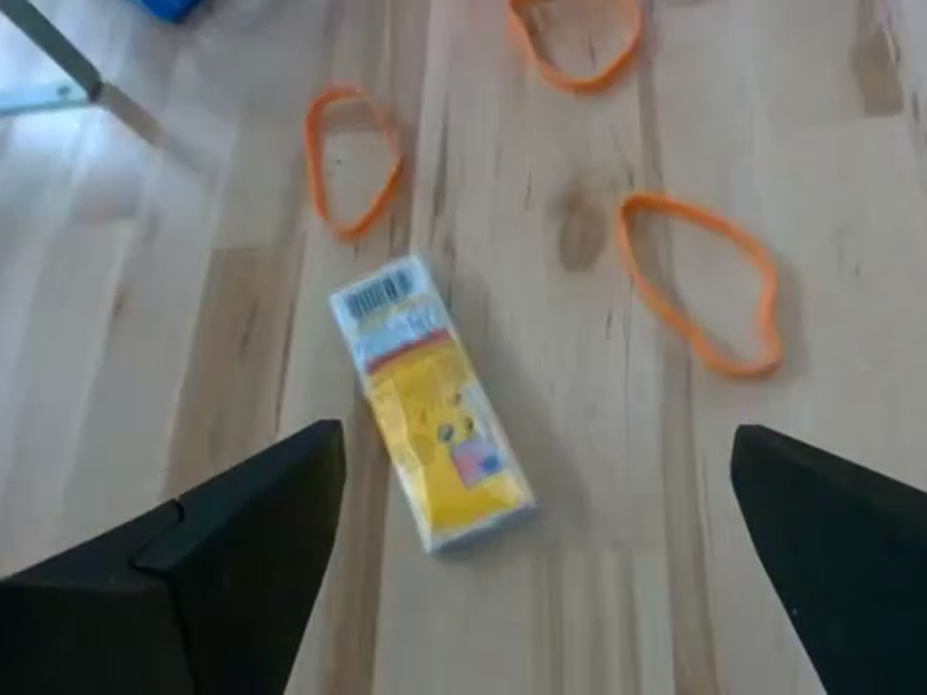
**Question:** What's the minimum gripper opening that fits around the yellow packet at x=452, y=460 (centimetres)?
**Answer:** 3

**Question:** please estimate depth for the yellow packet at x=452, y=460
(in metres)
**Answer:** 0.19

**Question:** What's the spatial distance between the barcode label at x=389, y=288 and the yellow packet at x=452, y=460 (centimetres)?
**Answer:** 7

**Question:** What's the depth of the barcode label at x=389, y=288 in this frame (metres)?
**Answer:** 0.22

